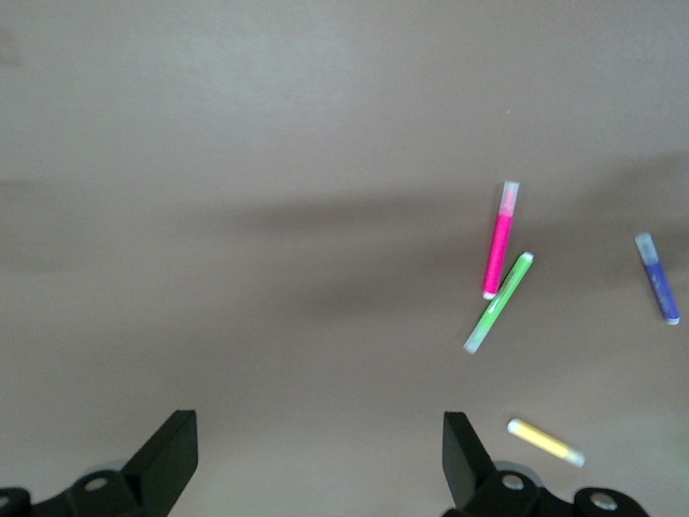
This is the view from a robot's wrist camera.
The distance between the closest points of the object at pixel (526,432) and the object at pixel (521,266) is 125 mm.
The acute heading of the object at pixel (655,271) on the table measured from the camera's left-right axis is 60°.
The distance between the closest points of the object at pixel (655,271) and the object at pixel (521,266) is 133 mm.
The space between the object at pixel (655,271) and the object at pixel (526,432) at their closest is 206 mm.
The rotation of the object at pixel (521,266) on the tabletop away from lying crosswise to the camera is 66°.
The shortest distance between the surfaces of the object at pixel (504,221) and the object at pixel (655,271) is 163 mm.
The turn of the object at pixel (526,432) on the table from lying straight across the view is 33°.
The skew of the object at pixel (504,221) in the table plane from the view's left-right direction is 83°.
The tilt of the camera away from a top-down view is 18°.
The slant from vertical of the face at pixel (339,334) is 90°.
